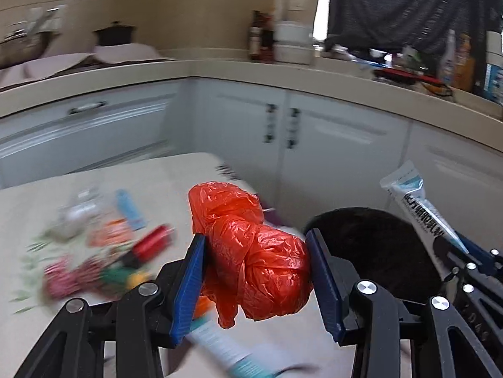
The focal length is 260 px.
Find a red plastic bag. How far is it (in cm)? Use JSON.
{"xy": [258, 269], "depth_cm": 9.7}
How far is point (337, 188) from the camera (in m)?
0.696
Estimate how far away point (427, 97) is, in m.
0.449
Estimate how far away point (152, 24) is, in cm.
110.4
